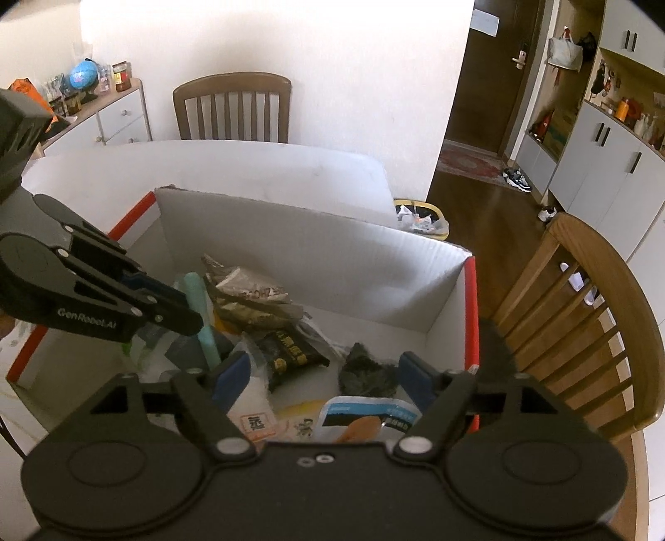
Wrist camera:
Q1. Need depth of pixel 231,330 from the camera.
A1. It's roughly 9.5 inches from the lens.

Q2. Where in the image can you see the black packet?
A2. 290,354

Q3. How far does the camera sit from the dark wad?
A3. About 9.1 inches.

